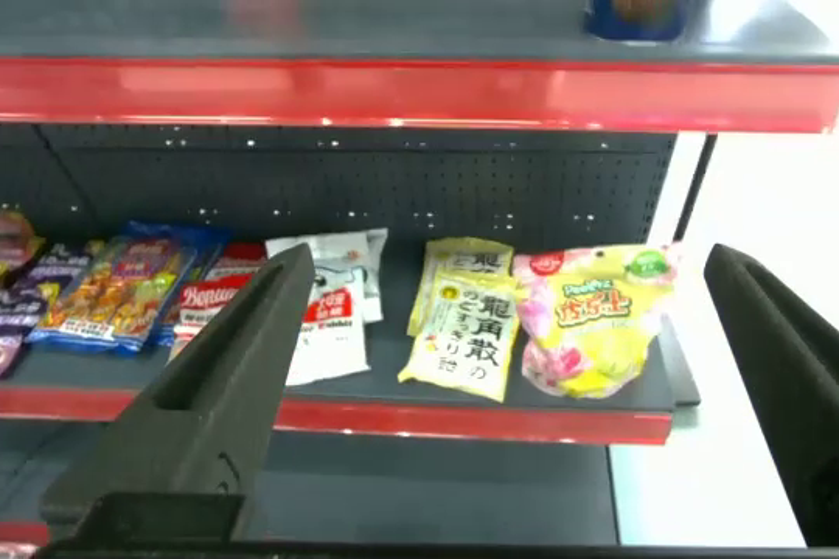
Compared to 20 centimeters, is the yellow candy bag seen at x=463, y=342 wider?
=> no
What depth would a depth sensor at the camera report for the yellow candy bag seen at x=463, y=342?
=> 66 centimeters
